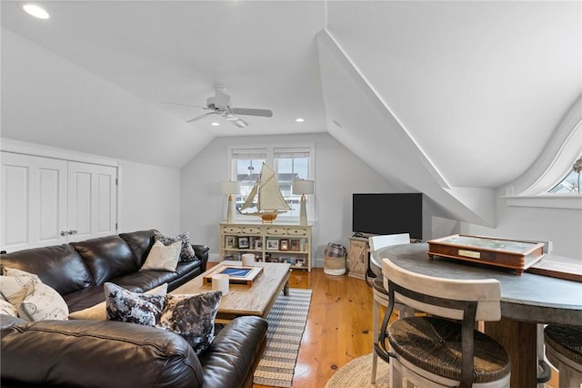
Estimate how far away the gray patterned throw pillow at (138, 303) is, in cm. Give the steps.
Edge pixels: (104, 292), (164, 305)
True span ≈ 25.5 cm
Span in the image = √((164 - 104)² + (305 - 292)²) = 61 px
Focal length ≈ 270 px
Depth = focal length · true span / span in the image = 270 · 25.5 / 61 = 112.9 cm
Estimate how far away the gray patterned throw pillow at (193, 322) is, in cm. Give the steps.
Edge pixels: (157, 325), (215, 325)
True span ≈ 25.9 cm
Span in the image = 215 - 157 = 58 px
Depth = focal length · true span / span in the image = 270 · 25.9 / 58 = 120.6 cm
